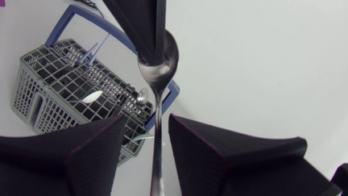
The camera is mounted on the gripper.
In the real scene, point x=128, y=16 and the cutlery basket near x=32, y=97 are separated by 23 cm, point to point.
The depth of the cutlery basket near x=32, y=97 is 21 cm.
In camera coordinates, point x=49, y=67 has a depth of 22 cm.
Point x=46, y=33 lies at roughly 43 cm from the camera.
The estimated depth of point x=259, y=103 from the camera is 66 cm.
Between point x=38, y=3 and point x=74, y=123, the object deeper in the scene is point x=38, y=3.
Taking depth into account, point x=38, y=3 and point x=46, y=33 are 22 cm apart.
